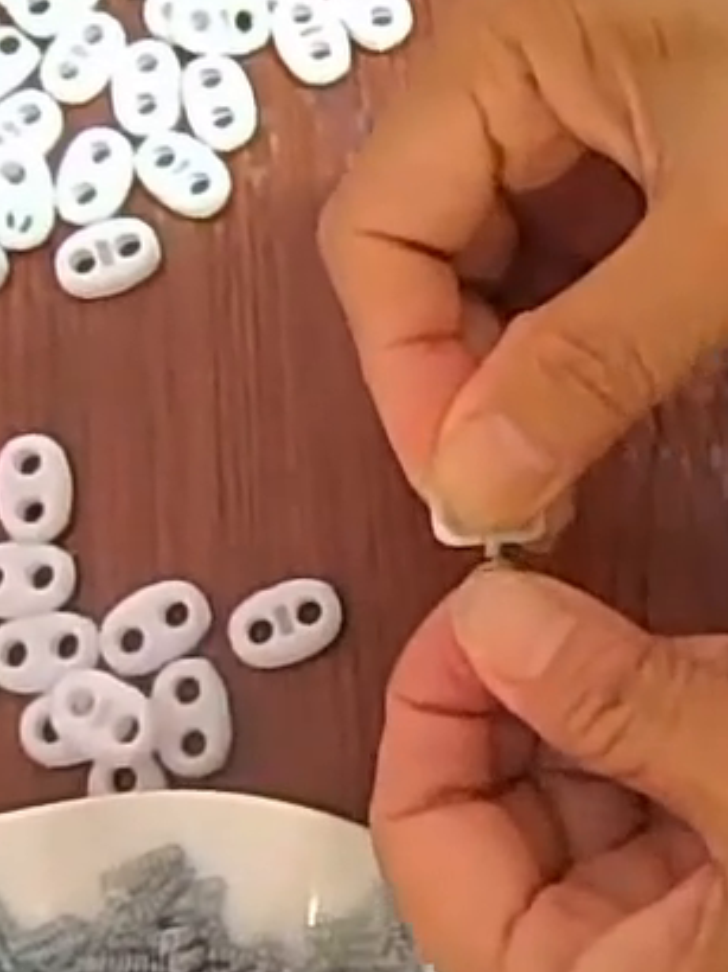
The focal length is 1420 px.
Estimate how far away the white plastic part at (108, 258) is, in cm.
31.0
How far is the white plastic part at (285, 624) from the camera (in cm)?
28.5
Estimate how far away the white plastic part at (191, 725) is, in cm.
27.9
